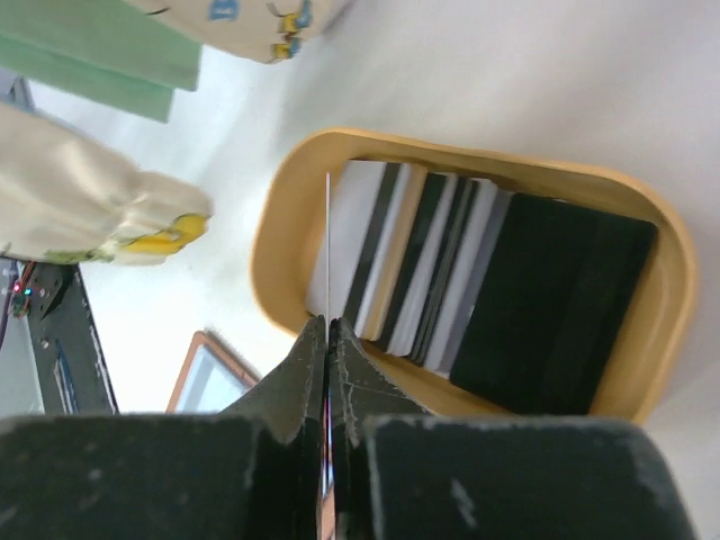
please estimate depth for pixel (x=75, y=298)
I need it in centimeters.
46.8 centimeters

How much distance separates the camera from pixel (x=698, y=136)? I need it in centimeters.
18.6 centimeters

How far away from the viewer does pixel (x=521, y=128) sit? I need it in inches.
8.9 inches

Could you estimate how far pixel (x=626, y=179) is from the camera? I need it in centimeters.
16.0 centimeters

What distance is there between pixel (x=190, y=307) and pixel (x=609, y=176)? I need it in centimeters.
29.0 centimeters

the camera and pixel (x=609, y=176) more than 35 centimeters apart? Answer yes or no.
no

